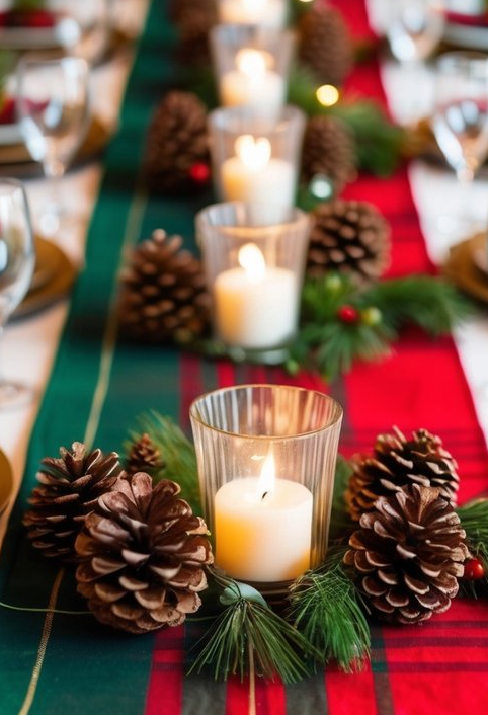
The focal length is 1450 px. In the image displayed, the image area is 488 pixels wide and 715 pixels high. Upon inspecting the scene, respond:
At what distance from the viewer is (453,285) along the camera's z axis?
1.34 metres

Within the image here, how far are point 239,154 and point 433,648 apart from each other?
720 millimetres

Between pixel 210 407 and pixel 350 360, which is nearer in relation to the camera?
pixel 210 407

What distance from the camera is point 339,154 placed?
1.61 m

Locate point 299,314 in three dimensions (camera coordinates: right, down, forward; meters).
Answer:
(0.05, -0.04, 1.30)

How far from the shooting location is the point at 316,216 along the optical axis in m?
1.36

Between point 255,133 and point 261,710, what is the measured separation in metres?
0.77

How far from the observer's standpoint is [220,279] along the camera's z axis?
1217 mm

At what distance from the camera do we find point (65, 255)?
1.43 meters

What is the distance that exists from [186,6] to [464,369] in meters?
1.17

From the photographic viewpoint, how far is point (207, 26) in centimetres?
206

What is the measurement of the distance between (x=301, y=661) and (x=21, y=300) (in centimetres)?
62

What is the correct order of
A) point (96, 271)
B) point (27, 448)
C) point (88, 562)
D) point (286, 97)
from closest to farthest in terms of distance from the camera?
point (88, 562)
point (27, 448)
point (96, 271)
point (286, 97)

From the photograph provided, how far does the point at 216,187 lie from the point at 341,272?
31 cm

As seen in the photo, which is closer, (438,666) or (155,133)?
(438,666)

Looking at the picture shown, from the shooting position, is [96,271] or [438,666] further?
[96,271]

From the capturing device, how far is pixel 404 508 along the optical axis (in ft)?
2.66

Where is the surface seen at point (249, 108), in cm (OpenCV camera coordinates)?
(1, -25, 143)

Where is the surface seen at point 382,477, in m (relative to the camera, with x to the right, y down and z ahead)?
(0.08, 0.07, 0.88)

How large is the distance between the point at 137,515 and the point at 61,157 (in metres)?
0.79

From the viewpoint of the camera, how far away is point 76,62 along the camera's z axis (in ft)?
4.77

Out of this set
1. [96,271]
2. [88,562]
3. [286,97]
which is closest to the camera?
[88,562]

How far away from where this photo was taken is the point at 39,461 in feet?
3.42
